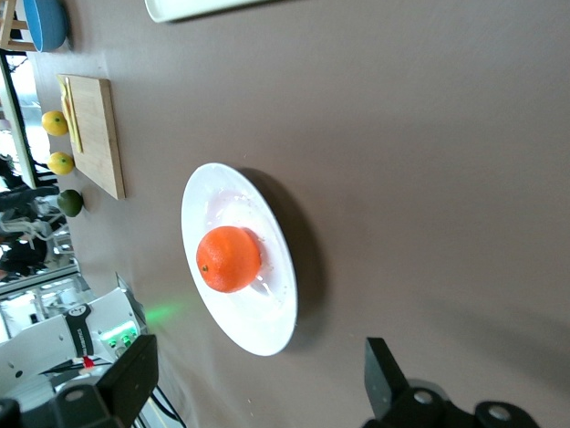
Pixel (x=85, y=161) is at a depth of 86.5 centimeters.
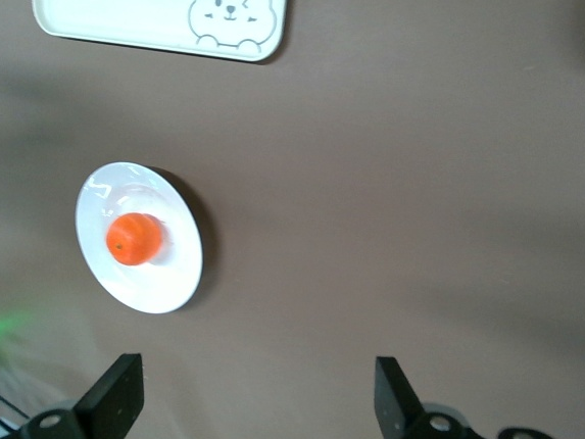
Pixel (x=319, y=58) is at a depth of 43.7 centimeters.
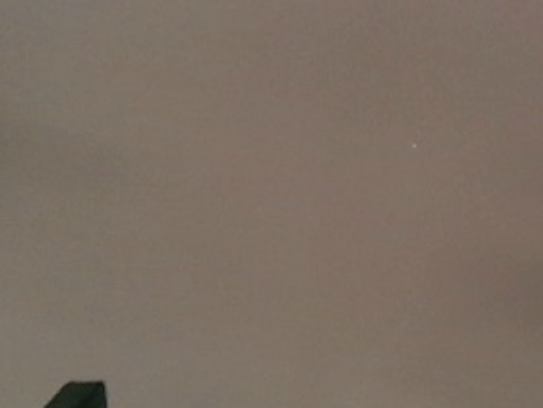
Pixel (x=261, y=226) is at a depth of 60.0 centimeters.
